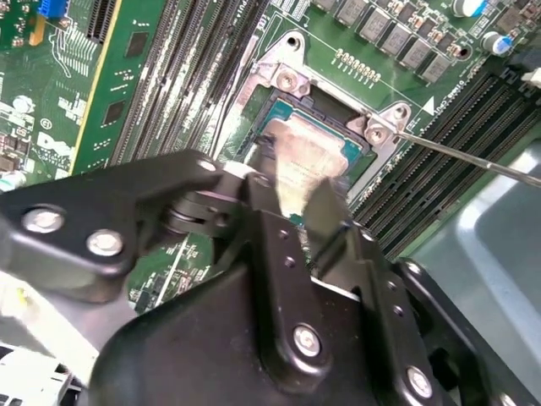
which is nearer, pixel (158, 145) or pixel (124, 84) pixel (124, 84)
In the actual world, pixel (394, 120) is how far from pixel (106, 112), in mm? A rough figure will do. Leave out the unit. 120
Pixel (518, 25) — depth, in mm? A rough figure will do. Leave out the unit. 128
